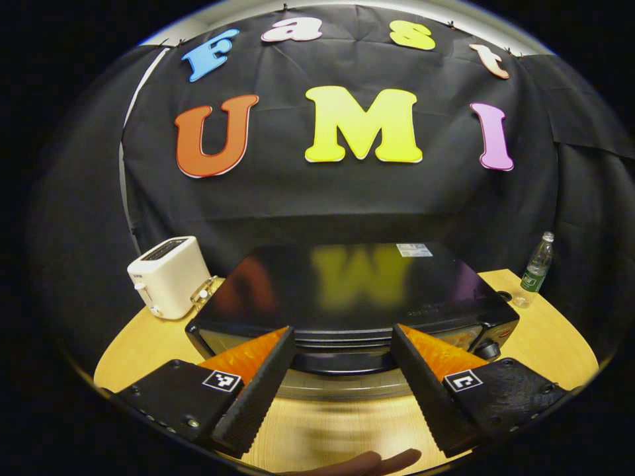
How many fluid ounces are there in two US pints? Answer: Two US pints make 32 US fluid ounces.
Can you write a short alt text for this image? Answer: Fisheye view of a two-jawed gripper in front of a shiny black appliance on a wooden table, with colourful letters on a dark curtain behind.
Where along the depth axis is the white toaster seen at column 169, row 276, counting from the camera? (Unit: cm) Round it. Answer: 36 cm.
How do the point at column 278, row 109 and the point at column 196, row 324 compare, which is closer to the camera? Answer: The point at column 196, row 324.
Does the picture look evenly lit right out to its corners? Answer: No, the corners fade to black around the rounded fisheye view.
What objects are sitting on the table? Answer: A white toaster, a large black boxy appliance and a clear bottle with a green label.
